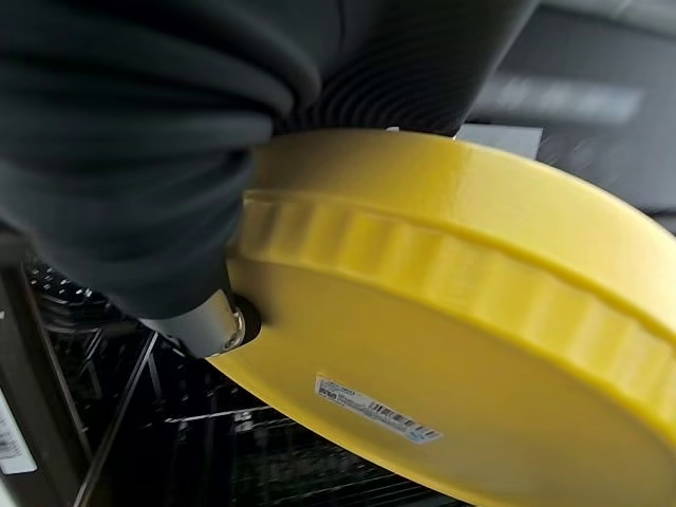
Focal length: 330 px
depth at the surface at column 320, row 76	2.5in.
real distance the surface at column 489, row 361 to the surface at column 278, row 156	3.1in.
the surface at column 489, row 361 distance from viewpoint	3.6in.
